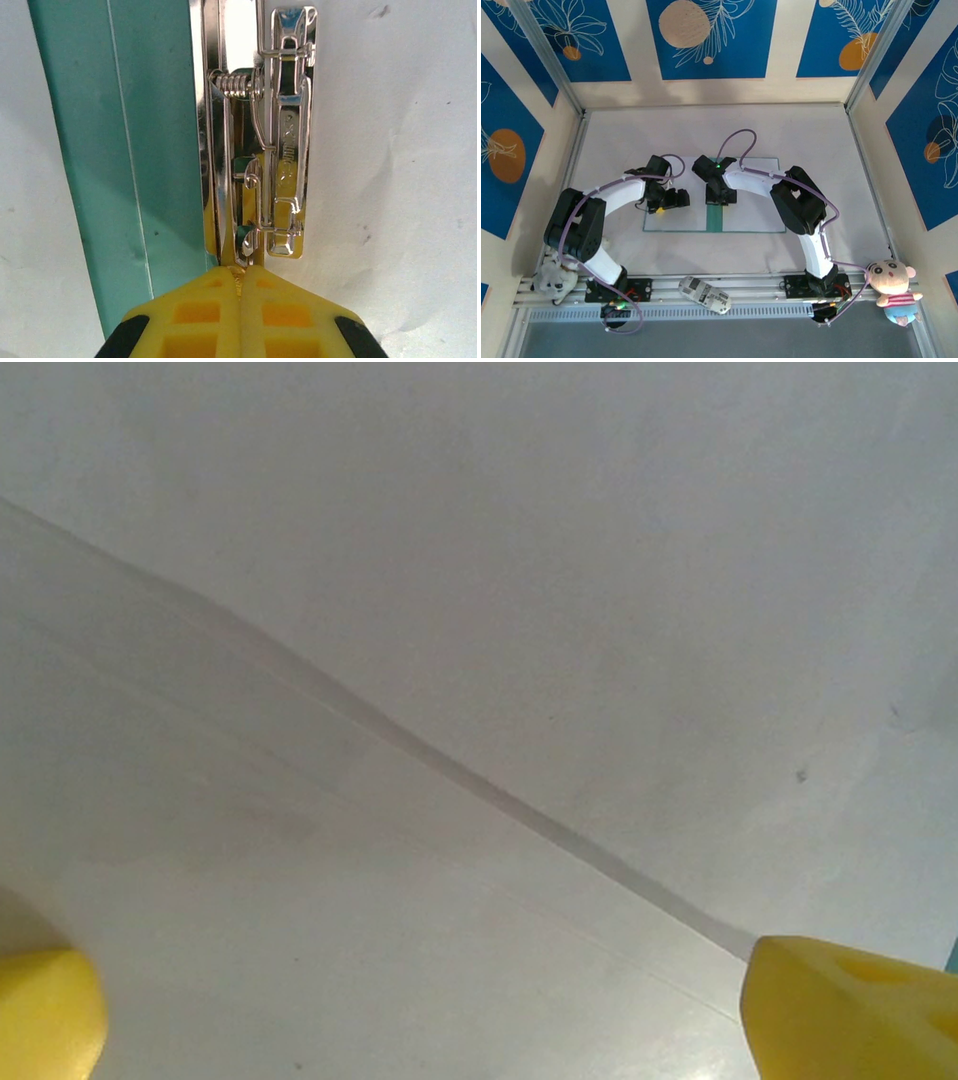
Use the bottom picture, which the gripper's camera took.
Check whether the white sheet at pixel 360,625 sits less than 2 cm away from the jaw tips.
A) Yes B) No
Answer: B)
